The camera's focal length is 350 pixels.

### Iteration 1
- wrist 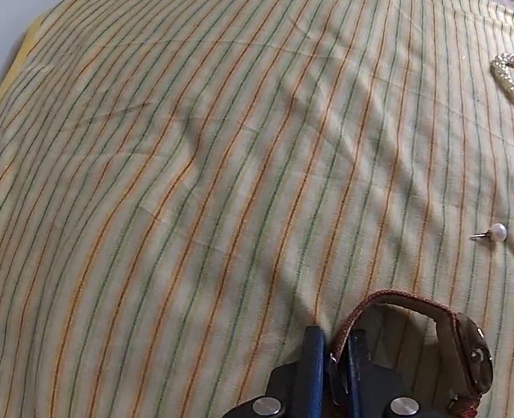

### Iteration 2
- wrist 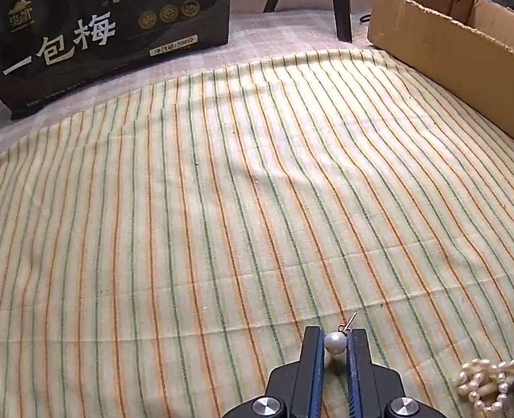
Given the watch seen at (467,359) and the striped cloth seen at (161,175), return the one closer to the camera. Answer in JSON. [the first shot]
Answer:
{"result": "watch"}
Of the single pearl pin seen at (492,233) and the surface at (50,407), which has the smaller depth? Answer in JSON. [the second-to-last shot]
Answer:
{"result": "surface at (50,407)"}
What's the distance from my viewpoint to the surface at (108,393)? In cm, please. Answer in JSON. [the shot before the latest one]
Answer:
{"result_cm": 11.0}
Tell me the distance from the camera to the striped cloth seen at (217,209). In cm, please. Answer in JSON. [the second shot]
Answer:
{"result_cm": 17.0}
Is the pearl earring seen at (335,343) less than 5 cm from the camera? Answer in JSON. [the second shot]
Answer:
{"result": false}
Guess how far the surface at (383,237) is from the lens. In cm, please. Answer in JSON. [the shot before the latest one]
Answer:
{"result_cm": 13.4}
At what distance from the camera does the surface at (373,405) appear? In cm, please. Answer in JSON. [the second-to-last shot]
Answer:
{"result_cm": 7.1}
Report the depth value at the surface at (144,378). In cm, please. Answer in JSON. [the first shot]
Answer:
{"result_cm": 11.3}
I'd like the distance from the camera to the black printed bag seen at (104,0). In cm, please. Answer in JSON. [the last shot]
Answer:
{"result_cm": 24.6}
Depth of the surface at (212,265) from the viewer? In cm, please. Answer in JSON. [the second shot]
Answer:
{"result_cm": 14.9}
